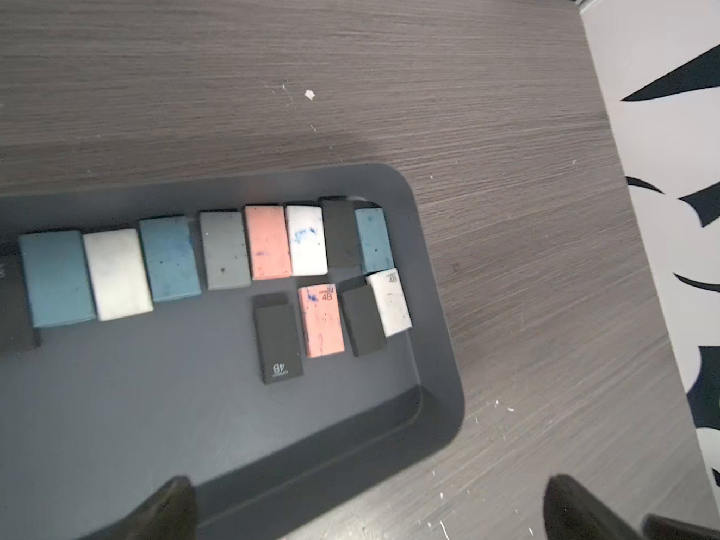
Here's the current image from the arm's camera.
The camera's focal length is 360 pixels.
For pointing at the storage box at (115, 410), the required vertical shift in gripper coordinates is down.
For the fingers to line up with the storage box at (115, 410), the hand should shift 134 millimeters to the left.
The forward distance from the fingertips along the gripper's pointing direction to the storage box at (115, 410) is 86 millimeters.
